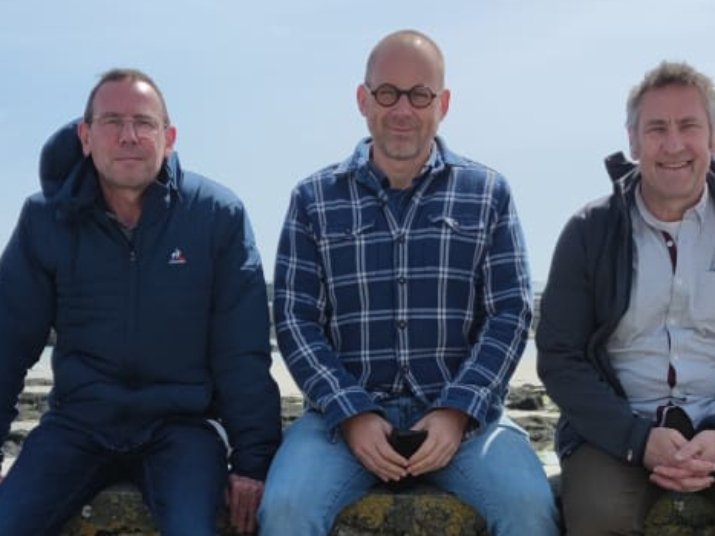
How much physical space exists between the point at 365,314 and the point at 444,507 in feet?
2.28

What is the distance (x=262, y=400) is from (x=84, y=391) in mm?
576

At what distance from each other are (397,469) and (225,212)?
1.06 metres

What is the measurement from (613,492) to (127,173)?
182cm

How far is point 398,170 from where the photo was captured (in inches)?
141

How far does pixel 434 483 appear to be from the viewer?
3.27 meters

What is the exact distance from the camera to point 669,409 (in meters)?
3.18

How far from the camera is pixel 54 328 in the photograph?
11.6 feet

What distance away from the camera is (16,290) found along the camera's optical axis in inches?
134

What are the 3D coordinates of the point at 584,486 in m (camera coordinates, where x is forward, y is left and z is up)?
(3.04, -0.67, -0.65)

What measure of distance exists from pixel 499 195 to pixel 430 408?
0.81 m

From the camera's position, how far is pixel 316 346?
338 cm

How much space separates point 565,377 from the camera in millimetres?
3228

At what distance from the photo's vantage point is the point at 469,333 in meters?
3.47

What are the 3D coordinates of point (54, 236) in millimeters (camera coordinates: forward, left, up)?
(3406, 1008, 105)

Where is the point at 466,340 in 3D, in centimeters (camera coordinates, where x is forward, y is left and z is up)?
(345, -37, -25)

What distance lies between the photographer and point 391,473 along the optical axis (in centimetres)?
315

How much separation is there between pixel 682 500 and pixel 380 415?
3.15 ft
